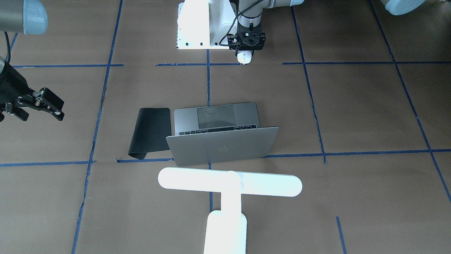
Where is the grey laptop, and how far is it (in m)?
(218, 134), 0.652 m
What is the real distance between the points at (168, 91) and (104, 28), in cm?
44.5
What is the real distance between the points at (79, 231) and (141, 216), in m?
0.18
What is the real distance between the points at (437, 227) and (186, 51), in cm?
108.3
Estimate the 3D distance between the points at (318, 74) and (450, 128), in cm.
53.1
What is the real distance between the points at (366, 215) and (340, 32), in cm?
79.1
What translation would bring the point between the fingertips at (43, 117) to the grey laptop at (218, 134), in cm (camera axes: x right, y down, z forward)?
43.4, 4.5, 4.5
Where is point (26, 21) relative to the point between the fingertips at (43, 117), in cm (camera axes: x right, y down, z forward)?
3.9, -19.4, -9.9
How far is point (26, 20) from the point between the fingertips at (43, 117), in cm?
22.5
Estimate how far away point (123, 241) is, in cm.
72.1
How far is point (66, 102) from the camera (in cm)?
89.5
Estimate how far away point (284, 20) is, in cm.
112.3
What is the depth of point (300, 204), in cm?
78.4
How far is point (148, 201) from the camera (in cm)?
77.2
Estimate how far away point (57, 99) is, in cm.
55.2
